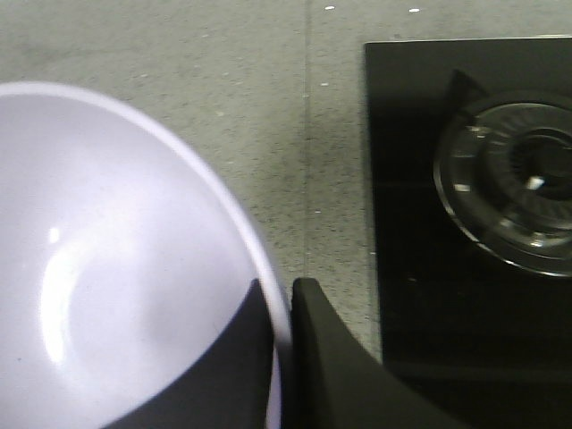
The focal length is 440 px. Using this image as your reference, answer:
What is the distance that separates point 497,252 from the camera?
0.37 meters

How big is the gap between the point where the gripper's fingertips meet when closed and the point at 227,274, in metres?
0.03

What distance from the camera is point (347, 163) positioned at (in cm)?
42.3

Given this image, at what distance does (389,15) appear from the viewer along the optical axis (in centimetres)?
50.3

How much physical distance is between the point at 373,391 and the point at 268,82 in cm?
43.7

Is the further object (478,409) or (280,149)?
(280,149)

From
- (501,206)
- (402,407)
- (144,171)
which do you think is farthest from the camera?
(501,206)

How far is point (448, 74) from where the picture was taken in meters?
0.45

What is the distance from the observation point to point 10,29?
0.55 metres

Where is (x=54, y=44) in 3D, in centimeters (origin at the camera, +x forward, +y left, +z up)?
(52.8, 27.6, 18.7)

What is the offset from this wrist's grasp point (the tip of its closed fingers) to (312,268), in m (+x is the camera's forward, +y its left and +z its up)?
(0.261, -0.022, -0.028)

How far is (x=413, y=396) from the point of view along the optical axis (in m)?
0.07

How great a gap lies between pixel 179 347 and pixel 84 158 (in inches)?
2.73

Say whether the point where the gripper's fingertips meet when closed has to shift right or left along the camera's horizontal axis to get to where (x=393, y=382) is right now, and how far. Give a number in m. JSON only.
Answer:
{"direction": "right", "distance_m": 0.017}

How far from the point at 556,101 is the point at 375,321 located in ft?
0.87

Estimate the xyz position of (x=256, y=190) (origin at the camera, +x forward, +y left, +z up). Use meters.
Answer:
(0.418, 0.029, 0.010)

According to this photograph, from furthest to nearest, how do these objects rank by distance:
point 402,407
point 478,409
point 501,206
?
point 501,206
point 478,409
point 402,407

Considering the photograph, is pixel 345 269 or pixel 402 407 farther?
pixel 345 269

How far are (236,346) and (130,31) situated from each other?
0.53 metres

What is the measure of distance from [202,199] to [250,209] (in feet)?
0.89

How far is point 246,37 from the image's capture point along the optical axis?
1.659 ft

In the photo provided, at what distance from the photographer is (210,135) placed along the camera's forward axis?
451 millimetres

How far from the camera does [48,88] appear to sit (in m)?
0.12

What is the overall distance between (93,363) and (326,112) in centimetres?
34.8

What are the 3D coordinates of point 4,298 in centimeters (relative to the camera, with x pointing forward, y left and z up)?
(15.4, 9.7, -3.3)

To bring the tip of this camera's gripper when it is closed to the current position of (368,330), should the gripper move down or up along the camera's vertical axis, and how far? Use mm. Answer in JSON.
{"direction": "down", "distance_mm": 72}
